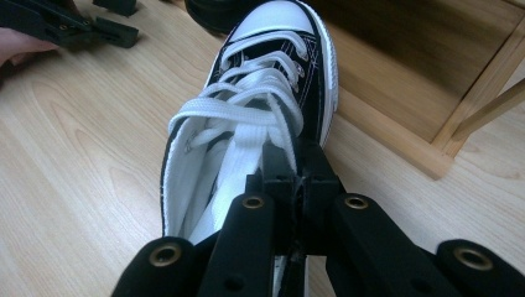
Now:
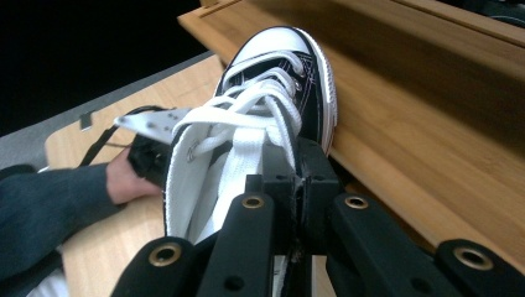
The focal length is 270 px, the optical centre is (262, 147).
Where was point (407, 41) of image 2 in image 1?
out of view
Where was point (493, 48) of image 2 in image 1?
out of view
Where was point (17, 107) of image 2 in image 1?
out of view
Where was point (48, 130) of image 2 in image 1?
out of view
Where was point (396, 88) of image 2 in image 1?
out of view
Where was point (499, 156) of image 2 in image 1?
out of view
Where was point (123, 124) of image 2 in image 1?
out of view
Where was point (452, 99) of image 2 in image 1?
out of view
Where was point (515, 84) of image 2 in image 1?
out of view
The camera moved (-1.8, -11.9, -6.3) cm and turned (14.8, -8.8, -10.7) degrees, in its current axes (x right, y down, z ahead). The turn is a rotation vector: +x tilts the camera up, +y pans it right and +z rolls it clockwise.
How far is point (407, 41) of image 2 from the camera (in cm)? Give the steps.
In image 1: out of view, so can't triangulate
Depth by eye ≈ 26.5 cm
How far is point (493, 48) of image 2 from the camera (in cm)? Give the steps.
In image 1: out of view, so can't triangulate
Depth by eye ≈ 24.3 cm
